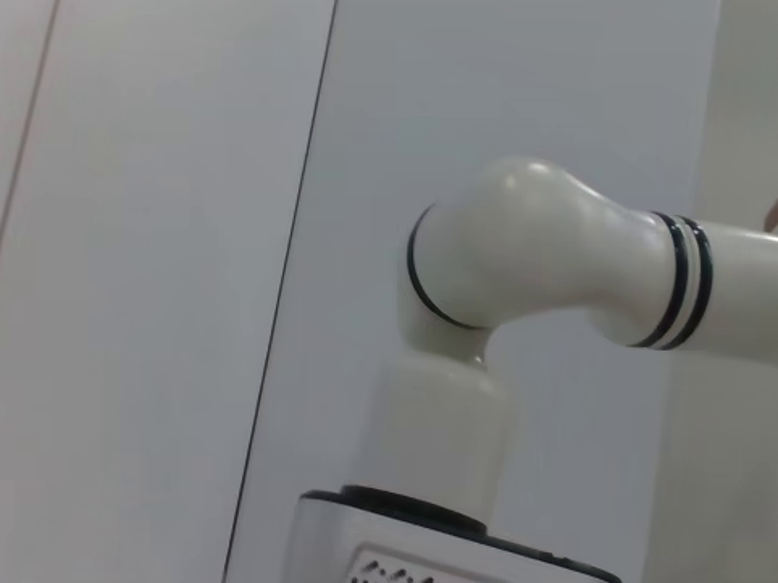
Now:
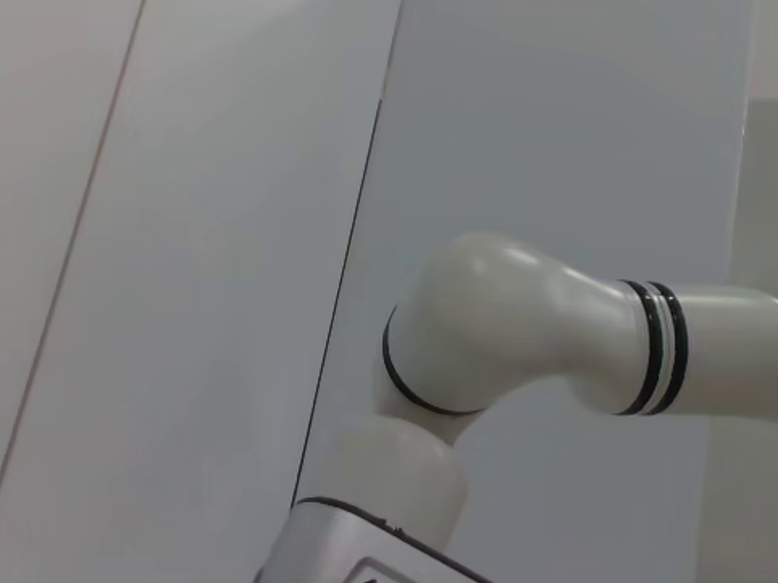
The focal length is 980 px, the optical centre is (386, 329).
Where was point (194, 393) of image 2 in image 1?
[157, 296]
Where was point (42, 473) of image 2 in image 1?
[5, 385]
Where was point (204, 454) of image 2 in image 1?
[168, 358]
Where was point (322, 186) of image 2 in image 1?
[281, 74]
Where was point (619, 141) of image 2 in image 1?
[590, 27]
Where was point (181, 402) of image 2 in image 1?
[144, 306]
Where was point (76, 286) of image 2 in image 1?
[30, 188]
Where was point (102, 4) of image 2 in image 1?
out of view
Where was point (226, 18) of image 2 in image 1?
out of view
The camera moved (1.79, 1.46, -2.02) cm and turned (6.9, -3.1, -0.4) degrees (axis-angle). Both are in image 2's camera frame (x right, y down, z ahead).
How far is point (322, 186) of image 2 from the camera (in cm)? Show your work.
Match in image 1: (281, 74)
Lens distortion: small
Without the rotation = (281, 74) rotated by (-6.9, 3.1, 0.4) degrees = (338, 197)
Shift in x = 338 - 322 = 16 px
Pixels from centre = 338 - 386 = -48 px
Depth = (focal length · move right - pixels from centre · move ahead) / shift = (980 · 1.79 - (-48) · (-2.02)) / 16 = (1754.2 - 96.96) / 16 = 1657.24 / 16 = 103.6 cm
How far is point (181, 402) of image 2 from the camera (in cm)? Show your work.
Match in image 1: (144, 306)
Lens distortion: small
Without the rotation = (144, 306) rotated by (-6.9, 3.1, 0.4) degrees = (198, 422)
Shift in y = 422 - 402 = 20 px
Pixels from centre = 422 - 329 = 93 px
Depth = (focal length · move down - pixels from centre · move ahead) / shift = (980 · 1.46 - 93 · (-2.02)) / 20 = (1430.8 - (-187.86)) / 20 = 1618.66 / 20 = 80.9 cm
